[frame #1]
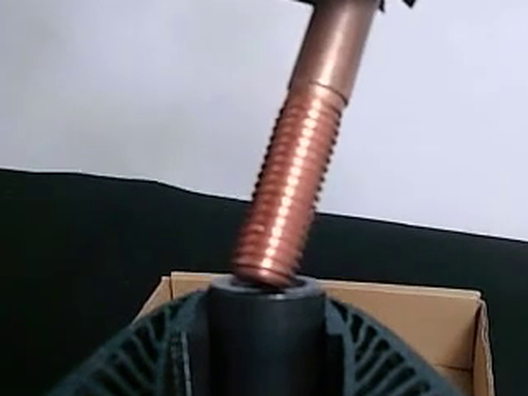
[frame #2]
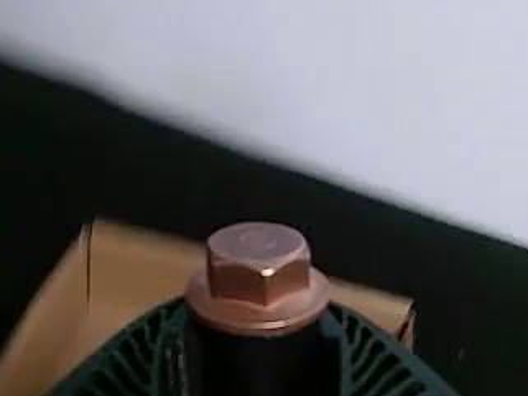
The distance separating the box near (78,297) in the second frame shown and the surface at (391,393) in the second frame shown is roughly 27.0 cm.
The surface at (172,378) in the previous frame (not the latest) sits 11.2 cm from the camera.
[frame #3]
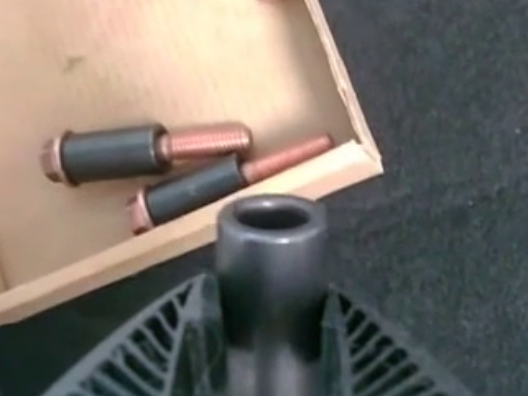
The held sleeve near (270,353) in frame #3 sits 12.7 cm from the camera.
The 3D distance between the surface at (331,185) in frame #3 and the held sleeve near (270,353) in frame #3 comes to 11.6 cm.
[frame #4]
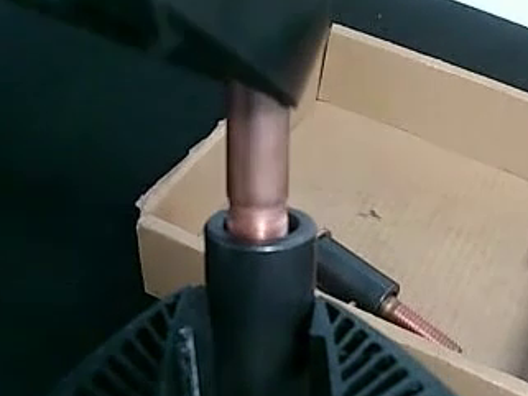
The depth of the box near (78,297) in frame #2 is 35.2 cm.
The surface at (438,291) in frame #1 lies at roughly 35.4 cm from the camera.
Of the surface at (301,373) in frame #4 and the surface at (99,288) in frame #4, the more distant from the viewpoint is the surface at (99,288) in frame #4.
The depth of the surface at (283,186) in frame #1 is 12.8 cm.
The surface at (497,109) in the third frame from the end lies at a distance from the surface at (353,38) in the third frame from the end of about 9.4 cm.
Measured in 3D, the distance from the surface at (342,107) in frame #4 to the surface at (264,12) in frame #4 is 28.4 cm.
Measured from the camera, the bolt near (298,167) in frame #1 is 12.8 cm away.
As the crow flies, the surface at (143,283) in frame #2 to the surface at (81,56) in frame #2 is 21.7 cm.
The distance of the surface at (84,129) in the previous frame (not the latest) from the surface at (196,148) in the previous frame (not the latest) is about 5.0 cm.
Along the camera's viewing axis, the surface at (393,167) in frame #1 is 49.3 cm out.
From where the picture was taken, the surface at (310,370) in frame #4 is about 12.3 cm away.
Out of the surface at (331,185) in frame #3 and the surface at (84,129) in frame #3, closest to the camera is the surface at (331,185) in frame #3.
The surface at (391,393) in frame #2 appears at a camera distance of 10.3 cm.
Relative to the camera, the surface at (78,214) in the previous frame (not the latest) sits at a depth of 28.0 cm.
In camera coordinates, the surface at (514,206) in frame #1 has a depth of 47.2 cm.
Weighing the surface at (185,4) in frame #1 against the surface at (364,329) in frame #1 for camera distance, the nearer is the surface at (364,329) in frame #1.
